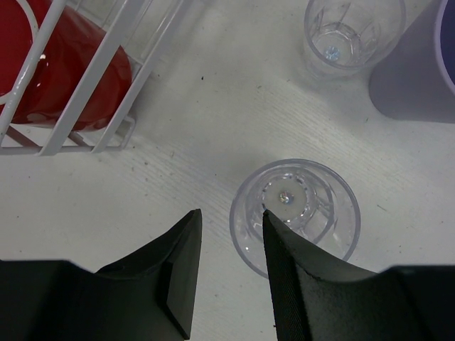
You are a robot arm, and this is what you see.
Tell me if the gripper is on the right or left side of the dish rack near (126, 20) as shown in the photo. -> Right.
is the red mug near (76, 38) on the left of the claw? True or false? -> True.
